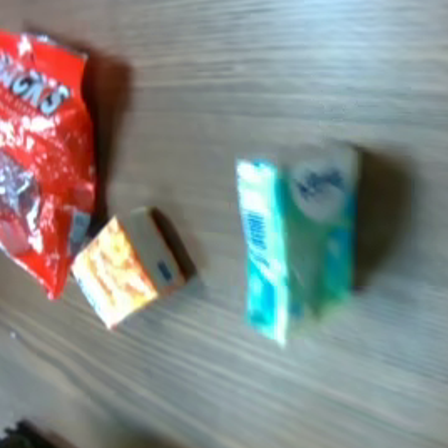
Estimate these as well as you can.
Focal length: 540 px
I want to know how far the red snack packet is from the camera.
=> 333 millimetres.
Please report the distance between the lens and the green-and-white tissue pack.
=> The green-and-white tissue pack sits about 204 millimetres away.
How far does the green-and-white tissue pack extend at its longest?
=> That's around 71 millimetres.
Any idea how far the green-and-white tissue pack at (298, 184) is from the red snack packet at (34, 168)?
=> Somewhere around 210 millimetres.
